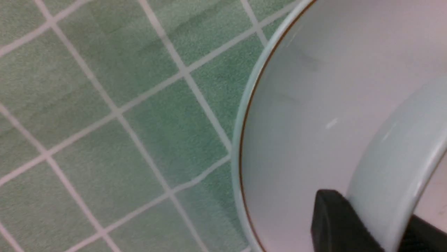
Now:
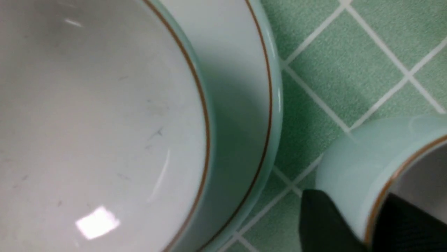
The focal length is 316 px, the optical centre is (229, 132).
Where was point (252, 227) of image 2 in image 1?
out of view
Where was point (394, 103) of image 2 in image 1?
out of view
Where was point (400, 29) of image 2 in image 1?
out of view
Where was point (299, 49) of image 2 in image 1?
out of view
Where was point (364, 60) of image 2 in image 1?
out of view
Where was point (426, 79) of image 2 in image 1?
out of view
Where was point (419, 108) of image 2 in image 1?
out of view
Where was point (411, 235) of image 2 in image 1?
on the gripper
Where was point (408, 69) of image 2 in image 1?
out of view
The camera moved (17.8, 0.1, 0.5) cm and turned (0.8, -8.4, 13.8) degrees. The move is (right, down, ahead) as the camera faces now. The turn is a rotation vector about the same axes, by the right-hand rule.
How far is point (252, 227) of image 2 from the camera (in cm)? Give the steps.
In image 1: out of view, so can't triangulate
Estimated depth ≈ 16.0 cm
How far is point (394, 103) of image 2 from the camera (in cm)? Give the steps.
In image 1: out of view, so can't triangulate
Estimated depth ≈ 14.8 cm
